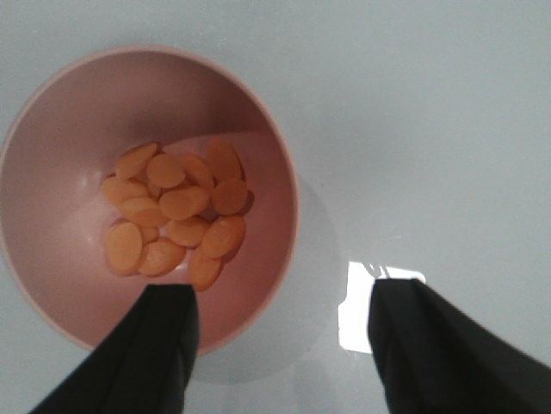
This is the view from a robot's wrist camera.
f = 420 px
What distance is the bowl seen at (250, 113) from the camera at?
about 7.7 in
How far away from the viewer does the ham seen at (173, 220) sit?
about 9.0 in
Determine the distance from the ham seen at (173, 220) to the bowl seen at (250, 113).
about 3.0 in
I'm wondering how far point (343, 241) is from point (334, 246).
about 0.2 in
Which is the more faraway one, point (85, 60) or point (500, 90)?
point (500, 90)
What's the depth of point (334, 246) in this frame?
about 9.4 in
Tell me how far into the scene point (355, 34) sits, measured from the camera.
about 9.1 in
